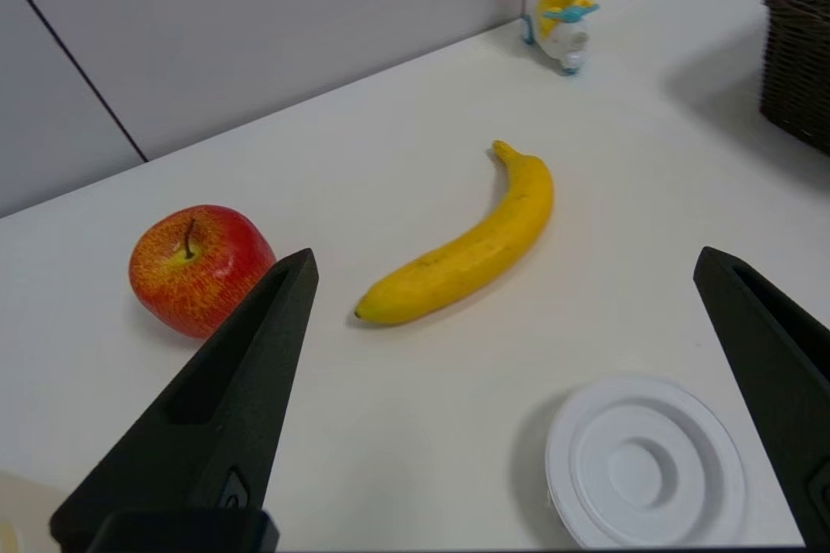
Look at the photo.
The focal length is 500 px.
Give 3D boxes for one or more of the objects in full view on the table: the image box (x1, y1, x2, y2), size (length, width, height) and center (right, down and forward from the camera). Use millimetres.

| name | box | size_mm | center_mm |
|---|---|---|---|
| white round lid | [545, 374, 745, 548] | [103, 86, 32] | [121, 103, 262] |
| yellow banana | [355, 141, 553, 324] | [172, 69, 37] | [42, -20, 352] |

